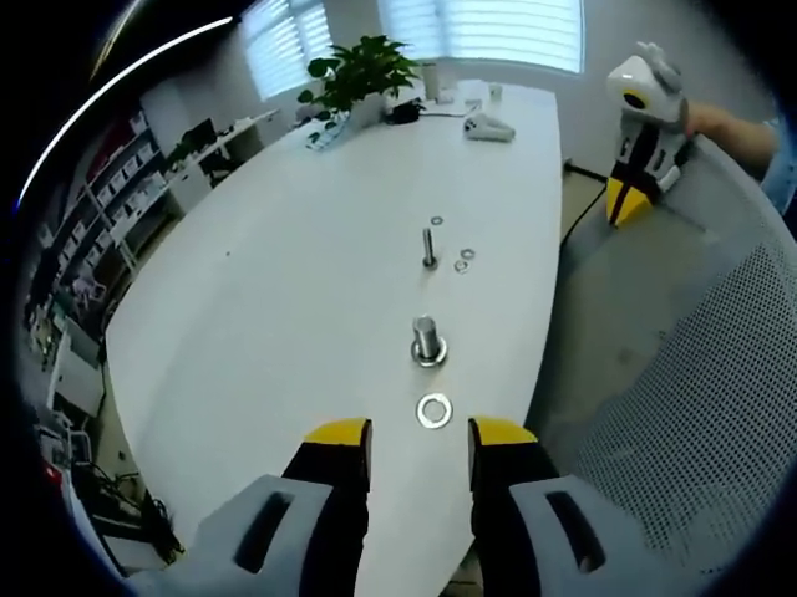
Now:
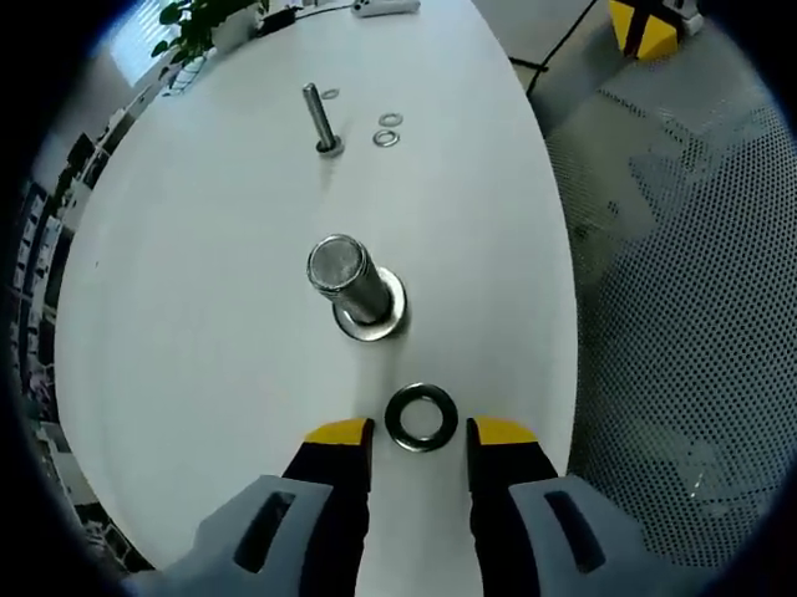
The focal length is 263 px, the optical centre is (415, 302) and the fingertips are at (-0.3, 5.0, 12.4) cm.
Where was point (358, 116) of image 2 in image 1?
[449, 245]
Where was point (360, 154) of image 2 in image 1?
[446, 273]
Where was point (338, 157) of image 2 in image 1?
[433, 271]
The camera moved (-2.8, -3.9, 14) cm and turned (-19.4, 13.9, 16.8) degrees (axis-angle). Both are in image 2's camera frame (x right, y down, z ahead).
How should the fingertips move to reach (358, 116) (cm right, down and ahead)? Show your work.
In image 1: (449, 245)
Lens distortion: too large to triangulate
Depth by eye ≈ 17.7 cm
Right of the camera ≈ -4.8 cm
Down from the camera ≈ -15.7 cm
From the fingertips = (right, down, depth) − fingertips = (-4.8, -15.7, 17.7) − (-0.3, 5.0, 12.4) = (-4.5, -20.7, 5.3) cm
Between the fingers? no
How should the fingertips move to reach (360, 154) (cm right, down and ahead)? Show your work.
In image 1: (446, 273)
Lens distortion: too large to triangulate
Depth by eye ≈ 16.5 cm
Right of the camera ≈ -3.9 cm
Down from the camera ≈ -10.6 cm
From the fingertips = (right, down, depth) − fingertips = (-3.9, -10.6, 16.5) − (-0.3, 5.0, 12.4) = (-3.6, -15.6, 4.1) cm
Between the fingers? no
